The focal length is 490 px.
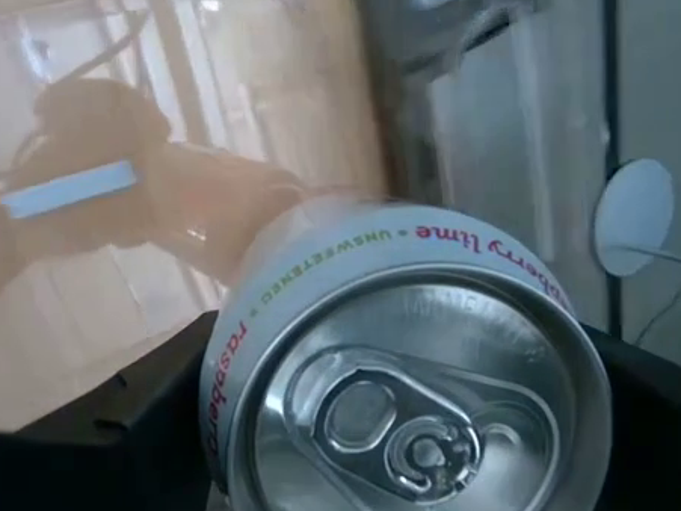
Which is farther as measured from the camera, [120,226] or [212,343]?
[120,226]

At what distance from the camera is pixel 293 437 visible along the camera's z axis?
71 millimetres

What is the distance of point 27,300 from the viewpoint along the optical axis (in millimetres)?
175

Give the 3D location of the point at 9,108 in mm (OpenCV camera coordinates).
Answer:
(-109, -49, 160)

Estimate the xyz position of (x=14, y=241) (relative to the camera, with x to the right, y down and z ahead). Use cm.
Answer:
(-11.4, -0.5, 16.9)

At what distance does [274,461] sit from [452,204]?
0.19 m

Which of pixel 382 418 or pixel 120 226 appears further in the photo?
pixel 120 226

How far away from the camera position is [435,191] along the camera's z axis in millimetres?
237

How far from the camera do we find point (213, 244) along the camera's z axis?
0.20 meters

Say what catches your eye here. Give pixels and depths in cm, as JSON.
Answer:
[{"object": "cylindrical silver-topped can", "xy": [408, 387], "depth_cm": 7.1}]

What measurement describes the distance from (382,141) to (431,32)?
50 millimetres

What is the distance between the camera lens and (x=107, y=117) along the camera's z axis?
17.4 cm

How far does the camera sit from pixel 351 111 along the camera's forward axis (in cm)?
21.4

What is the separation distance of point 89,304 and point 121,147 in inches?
2.38

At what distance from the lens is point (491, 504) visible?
7.6cm

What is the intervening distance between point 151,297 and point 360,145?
10.9 cm

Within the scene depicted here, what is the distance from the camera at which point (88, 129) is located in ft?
0.56
